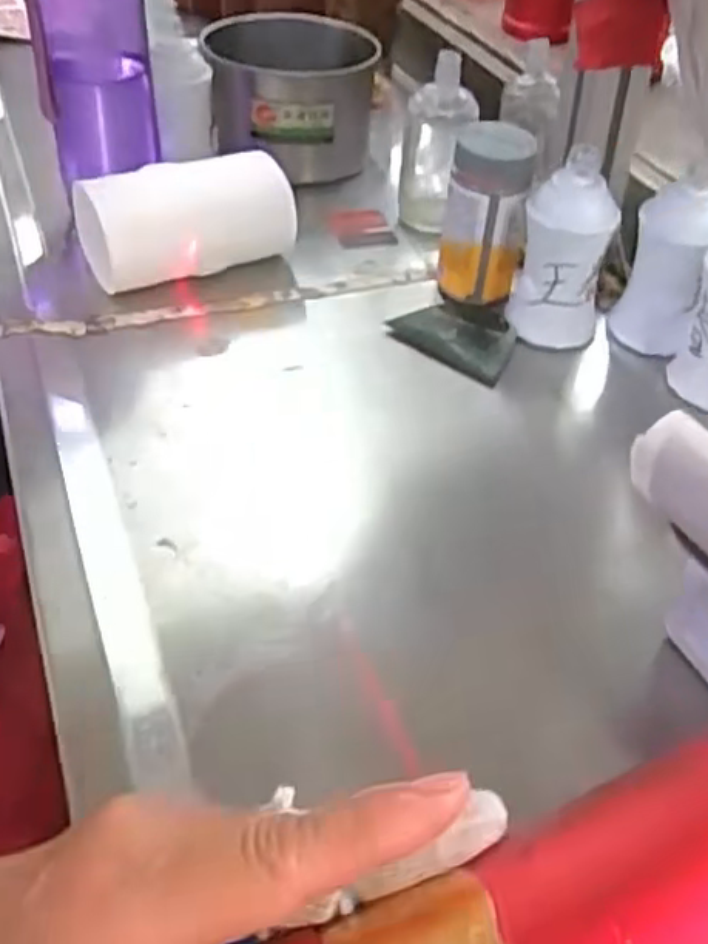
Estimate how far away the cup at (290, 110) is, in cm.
75.2
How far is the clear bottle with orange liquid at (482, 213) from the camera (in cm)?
59.3
